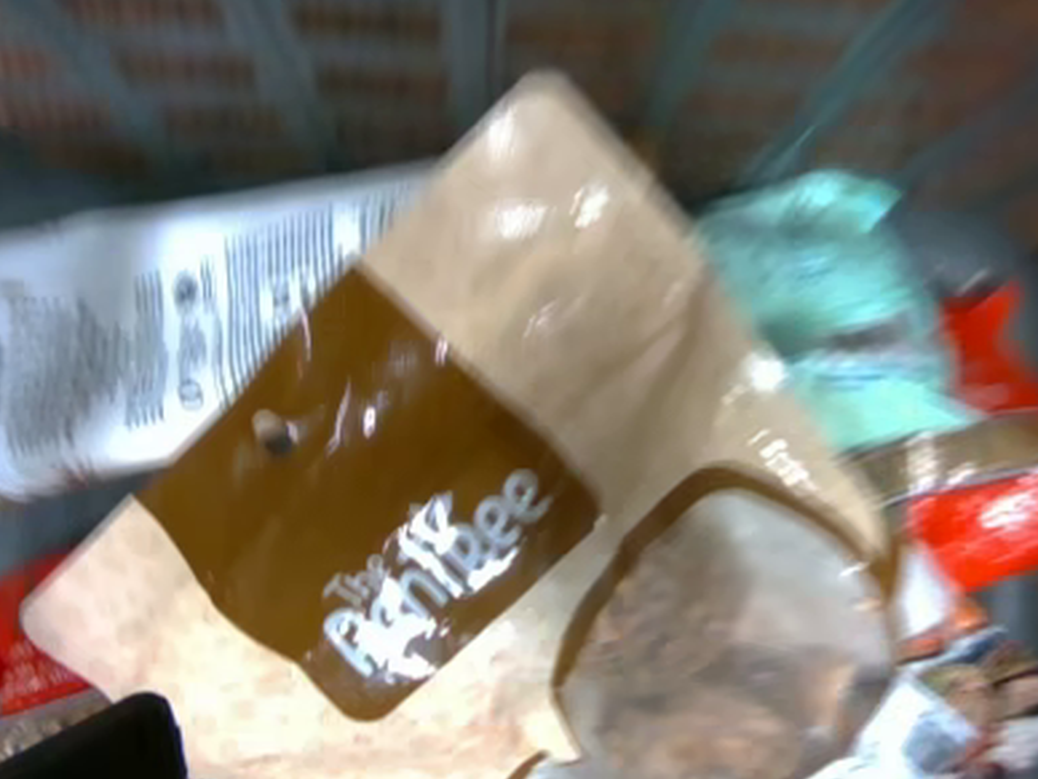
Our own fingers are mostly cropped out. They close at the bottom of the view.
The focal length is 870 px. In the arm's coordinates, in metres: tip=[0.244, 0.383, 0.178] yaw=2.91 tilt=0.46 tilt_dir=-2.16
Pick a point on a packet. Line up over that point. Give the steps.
Packet: pixel (490, 584)
Where the gripper would land: (555, 600)
Error right in the picture ~ -0.012 m
Error up in the picture ~ 0.003 m
Picture right, in the arm's axes = (cos(yaw), sin(yaw)) = (cos(2.91), sin(2.91)) = (-0.973, 0.230)
Picture up, in the arm's axes = (-sin(yaw), cos(yaw)) = (-0.230, -0.973)
Move = error right * picture right + error up * picture up = -0.012 * (-0.973, 0.230) + 0.003 * (-0.230, -0.973) = (0.011, -0.006) m
Target = tip + move = (0.244, 0.383) + (0.011, -0.006) = (0.255, 0.377) m
Distance to move = sqrt(0.011**2 + (-0.006)**2) = 0.013 m
Lined up to begin with (within 0.02 m)? 0.013 < 0.02, so yes
